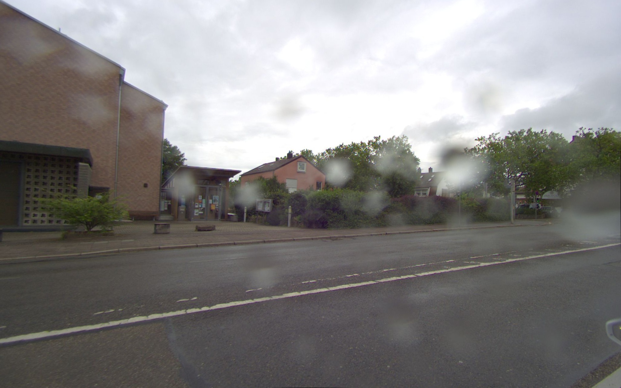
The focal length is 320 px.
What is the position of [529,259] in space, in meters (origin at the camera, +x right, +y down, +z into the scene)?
(5.22, 1.47, 7.69)

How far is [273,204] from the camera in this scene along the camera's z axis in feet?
72.1

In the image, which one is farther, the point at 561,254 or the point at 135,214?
the point at 135,214

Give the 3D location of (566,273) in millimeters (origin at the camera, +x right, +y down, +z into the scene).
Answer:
(5149, 1499, 6463)

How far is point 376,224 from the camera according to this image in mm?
18554

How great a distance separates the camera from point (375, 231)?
15337mm

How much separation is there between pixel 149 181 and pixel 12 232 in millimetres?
11200

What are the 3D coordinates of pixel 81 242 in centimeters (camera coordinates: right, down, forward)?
(-757, 143, 1039)

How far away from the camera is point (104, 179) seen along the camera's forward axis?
66.6ft

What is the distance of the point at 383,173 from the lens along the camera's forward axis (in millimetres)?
42515

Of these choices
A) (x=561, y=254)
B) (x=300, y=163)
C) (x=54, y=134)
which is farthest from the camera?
(x=300, y=163)

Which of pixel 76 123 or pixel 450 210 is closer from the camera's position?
pixel 76 123

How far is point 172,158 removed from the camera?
55810 millimetres

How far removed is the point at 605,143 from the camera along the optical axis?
3921 cm

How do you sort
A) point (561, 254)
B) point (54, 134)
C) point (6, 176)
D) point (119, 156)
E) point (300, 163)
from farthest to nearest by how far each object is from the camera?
point (300, 163) → point (119, 156) → point (54, 134) → point (6, 176) → point (561, 254)

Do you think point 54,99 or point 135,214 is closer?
point 54,99

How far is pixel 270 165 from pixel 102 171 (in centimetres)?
2956

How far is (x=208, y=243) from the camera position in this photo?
434 inches

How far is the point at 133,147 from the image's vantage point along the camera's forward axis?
2331 centimetres

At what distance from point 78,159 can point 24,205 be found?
3144mm

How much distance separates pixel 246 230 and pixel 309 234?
3145 mm

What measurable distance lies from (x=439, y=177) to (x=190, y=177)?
177 feet

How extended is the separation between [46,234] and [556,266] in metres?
16.6
